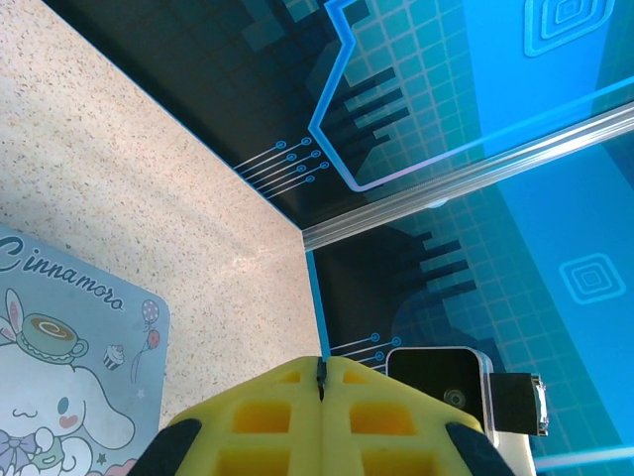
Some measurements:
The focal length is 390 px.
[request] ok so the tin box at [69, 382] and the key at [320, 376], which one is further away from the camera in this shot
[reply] The tin box is the farther one.
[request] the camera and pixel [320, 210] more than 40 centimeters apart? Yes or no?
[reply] yes
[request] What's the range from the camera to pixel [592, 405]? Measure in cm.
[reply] About 57.1 centimeters from the camera.
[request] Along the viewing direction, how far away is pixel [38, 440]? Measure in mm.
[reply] It's 182 millimeters away.
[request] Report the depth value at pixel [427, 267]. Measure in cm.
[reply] The camera is 76.8 centimeters from pixel [427, 267].
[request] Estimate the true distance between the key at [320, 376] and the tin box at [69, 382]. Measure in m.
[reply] Around 0.190 meters.
